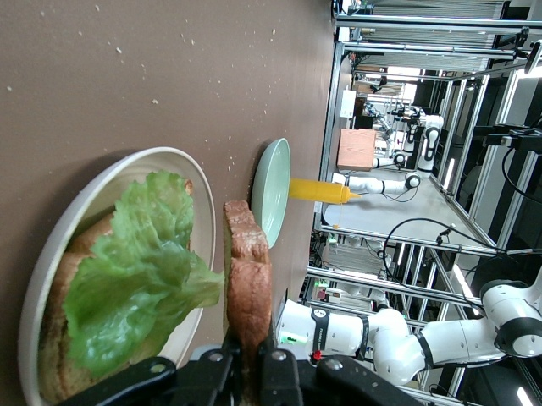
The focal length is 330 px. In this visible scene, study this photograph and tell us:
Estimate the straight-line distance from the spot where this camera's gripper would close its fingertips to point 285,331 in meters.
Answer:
0.874

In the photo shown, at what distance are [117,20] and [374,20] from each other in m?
1.387

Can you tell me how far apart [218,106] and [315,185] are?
1.373ft

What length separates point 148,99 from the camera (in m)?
0.238

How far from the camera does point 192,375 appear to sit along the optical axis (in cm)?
10.6

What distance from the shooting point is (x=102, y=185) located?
0.574 feet

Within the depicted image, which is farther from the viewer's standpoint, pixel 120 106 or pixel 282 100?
pixel 282 100

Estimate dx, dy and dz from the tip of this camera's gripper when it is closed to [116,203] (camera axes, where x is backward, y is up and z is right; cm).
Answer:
(-2.1, 6.4, -7.9)

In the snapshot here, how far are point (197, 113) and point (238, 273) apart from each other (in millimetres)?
223

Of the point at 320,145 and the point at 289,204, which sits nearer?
the point at 289,204

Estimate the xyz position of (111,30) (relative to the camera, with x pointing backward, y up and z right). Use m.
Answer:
(-0.194, 0.105, -0.097)

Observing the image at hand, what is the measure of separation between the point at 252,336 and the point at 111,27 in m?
0.192

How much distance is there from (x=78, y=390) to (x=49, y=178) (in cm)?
11.0

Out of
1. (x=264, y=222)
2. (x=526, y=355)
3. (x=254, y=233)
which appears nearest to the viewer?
(x=254, y=233)

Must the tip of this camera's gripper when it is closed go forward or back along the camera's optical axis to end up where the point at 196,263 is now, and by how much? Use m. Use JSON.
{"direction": "forward", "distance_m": 0.076}

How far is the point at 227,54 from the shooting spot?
356 mm

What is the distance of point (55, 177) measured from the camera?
172mm

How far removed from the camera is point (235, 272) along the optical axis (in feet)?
0.427

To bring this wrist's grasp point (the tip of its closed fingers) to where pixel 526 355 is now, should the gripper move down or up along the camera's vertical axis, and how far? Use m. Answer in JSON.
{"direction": "down", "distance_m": 0.288}

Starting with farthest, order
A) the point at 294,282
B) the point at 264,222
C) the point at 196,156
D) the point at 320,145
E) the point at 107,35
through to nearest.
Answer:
the point at 320,145 → the point at 294,282 → the point at 264,222 → the point at 196,156 → the point at 107,35

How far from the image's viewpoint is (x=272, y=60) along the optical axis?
52.6 centimetres

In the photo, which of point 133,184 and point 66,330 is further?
point 133,184

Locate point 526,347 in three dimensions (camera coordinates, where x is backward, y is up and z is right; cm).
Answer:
(-75.4, -32.6, 58.5)

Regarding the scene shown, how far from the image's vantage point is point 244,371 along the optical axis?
0.127 metres

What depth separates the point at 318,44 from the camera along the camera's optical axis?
38.29 inches

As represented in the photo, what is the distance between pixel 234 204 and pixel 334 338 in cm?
90.7

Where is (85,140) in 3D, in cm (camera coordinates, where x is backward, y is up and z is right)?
(-18.8, 3.8, -10.8)
